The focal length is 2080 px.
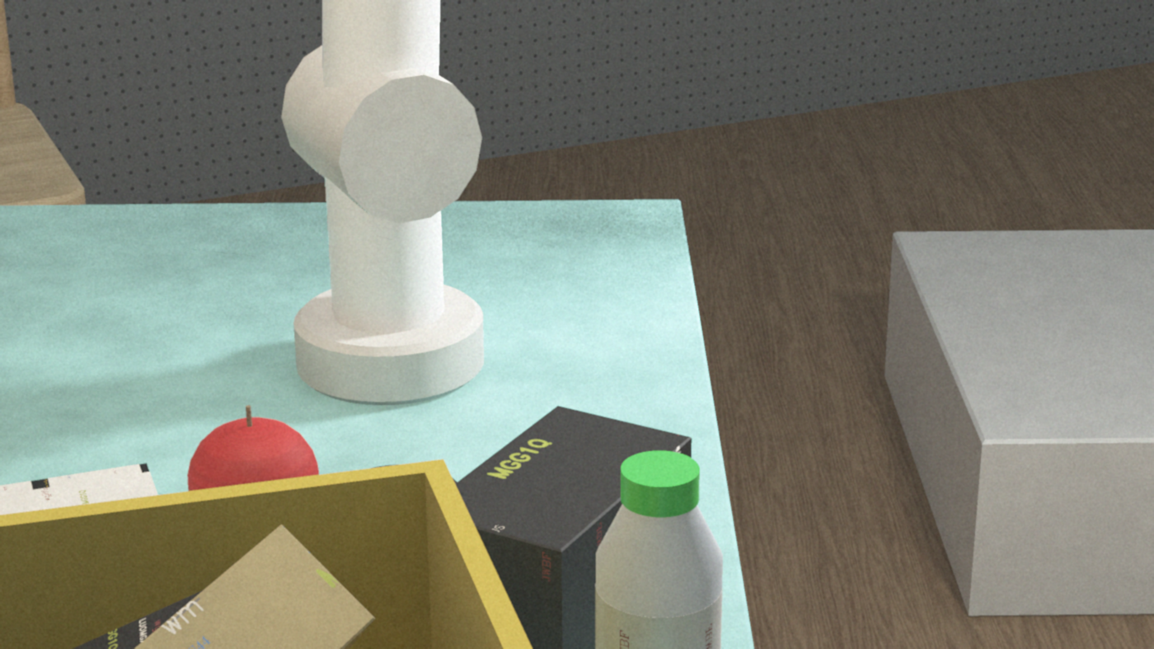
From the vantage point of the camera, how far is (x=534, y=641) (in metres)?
0.862

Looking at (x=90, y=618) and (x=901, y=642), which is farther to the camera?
(x=901, y=642)

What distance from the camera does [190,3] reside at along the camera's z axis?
3615 mm

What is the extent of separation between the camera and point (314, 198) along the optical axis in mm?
3756

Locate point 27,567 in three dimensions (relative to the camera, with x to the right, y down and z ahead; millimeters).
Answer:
(-204, 90, 771)

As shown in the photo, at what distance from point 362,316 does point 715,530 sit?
250mm

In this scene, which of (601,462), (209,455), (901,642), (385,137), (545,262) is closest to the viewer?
(601,462)

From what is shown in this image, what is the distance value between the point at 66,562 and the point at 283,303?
505 mm

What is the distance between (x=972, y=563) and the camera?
2.390 metres

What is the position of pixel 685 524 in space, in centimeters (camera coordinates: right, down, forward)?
(4.1, 7.6, 78.6)

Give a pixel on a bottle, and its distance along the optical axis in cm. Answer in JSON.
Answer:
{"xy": [659, 562], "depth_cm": 78.2}

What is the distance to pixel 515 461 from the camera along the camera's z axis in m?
0.910

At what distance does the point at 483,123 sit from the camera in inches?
154.68

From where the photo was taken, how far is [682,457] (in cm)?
79.8

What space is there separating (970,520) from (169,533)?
1.733 metres

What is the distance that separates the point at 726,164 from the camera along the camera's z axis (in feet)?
12.863

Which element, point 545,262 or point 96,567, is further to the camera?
point 545,262

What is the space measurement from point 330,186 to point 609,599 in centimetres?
39.9
